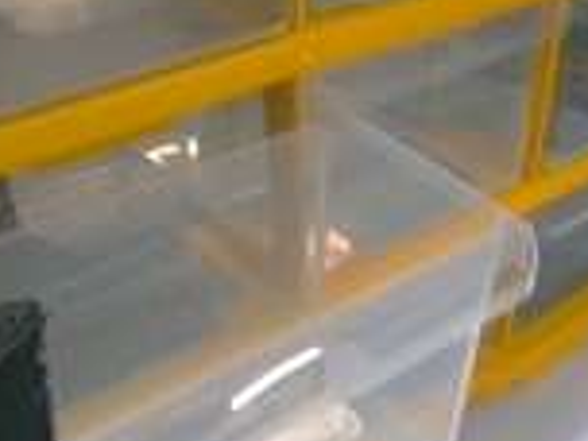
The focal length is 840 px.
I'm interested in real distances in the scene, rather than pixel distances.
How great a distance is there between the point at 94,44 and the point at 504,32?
0.15 metres

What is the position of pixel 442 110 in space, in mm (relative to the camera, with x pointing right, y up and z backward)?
(53, 38, -297)

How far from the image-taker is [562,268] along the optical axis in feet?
1.38

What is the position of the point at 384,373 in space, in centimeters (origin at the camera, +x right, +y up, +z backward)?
(1.9, -3.2, -17.2)

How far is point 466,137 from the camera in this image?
31.2 cm

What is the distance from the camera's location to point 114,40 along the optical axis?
8.09 inches

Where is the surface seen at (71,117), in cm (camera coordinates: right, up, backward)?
(-5.2, 2.4, -20.3)

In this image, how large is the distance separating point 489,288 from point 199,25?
9.8 cm

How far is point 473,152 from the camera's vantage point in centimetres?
31.9

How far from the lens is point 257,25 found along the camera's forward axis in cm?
23.0

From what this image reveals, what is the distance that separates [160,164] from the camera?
0.739 ft

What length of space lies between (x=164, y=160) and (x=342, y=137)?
0.161 feet

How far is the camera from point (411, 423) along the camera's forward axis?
0.22 meters

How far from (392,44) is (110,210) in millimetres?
102

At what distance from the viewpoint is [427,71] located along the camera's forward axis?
27.0 cm

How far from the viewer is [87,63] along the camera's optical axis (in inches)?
8.01
